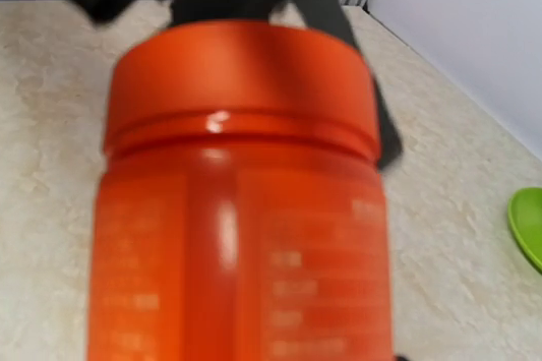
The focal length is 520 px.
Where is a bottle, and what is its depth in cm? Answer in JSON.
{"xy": [241, 249], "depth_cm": 6.3}
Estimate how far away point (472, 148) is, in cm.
58.6
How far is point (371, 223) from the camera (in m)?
0.073
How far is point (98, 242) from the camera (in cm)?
7.7
